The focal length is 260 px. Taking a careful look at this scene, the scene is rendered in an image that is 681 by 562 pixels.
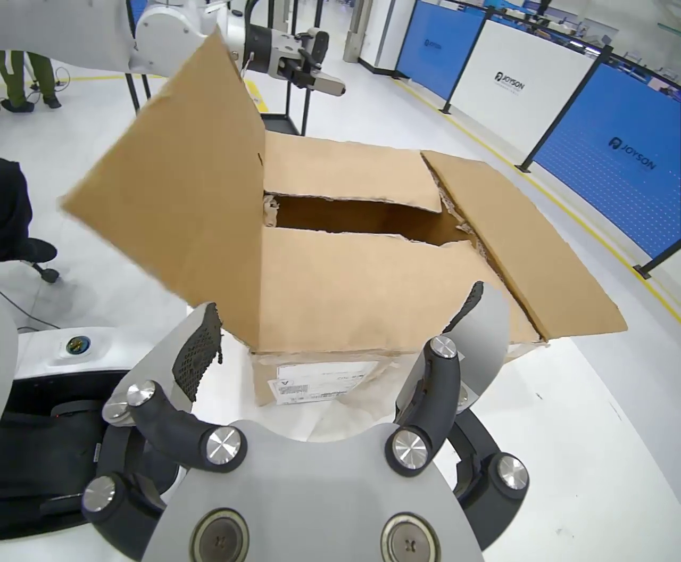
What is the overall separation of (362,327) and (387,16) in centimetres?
495.0

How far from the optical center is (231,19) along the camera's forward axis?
1.025 ft

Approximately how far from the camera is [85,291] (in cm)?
100.4

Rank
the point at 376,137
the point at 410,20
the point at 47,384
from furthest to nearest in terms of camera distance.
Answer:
the point at 410,20
the point at 376,137
the point at 47,384

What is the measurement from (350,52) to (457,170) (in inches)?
195.65

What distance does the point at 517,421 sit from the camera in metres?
0.321

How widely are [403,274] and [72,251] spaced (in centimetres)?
147.4

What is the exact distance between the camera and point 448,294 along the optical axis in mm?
225

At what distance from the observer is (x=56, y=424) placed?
543 mm

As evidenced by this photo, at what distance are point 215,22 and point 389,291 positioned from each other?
39.9 centimetres

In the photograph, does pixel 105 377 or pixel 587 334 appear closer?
pixel 587 334

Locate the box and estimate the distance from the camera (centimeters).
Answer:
[346,277], 22.2 centimeters

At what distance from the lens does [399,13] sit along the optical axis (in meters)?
3.352

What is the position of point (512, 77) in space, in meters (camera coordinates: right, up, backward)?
(1.990, 2.088, -2.476)

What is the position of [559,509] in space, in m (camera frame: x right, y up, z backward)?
(0.280, -0.278, -0.260)

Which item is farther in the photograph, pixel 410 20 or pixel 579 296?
pixel 410 20

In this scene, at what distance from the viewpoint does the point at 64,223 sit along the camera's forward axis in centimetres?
118.5

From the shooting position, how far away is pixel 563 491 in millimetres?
272
